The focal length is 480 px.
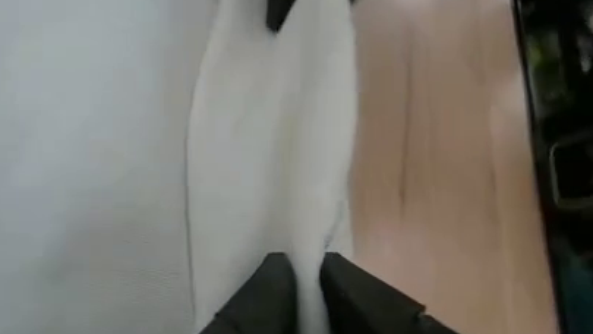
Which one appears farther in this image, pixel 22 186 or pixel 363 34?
pixel 363 34

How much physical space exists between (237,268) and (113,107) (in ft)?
0.166

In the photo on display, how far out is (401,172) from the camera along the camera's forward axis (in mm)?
209

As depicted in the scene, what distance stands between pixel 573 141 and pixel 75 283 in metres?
0.296

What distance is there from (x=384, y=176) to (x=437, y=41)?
122 millimetres

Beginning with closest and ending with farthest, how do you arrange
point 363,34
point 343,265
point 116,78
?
point 343,265 → point 116,78 → point 363,34

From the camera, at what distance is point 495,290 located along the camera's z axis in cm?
22.7

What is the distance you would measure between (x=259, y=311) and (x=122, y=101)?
7.1cm

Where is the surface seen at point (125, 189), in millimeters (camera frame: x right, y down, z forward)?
(-41, 5, 110)

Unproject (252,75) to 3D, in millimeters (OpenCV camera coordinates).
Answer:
(-13, -26, 138)

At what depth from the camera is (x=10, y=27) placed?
0.355 ft

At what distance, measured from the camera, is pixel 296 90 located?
0.452 ft

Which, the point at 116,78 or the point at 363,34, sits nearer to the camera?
the point at 116,78

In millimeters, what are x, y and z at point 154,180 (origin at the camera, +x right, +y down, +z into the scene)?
(-35, 3, 116)

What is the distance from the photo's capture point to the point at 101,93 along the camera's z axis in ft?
0.380

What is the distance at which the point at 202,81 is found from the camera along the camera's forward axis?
13.6 centimetres

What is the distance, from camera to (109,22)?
0.410ft

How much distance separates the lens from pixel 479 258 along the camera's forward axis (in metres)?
0.228

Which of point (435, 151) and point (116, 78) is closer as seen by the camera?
point (116, 78)

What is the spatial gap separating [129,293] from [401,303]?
0.060 meters

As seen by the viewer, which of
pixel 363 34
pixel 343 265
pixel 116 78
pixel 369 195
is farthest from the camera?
pixel 363 34

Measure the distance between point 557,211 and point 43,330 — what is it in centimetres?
28.2

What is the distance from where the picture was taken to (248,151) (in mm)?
127
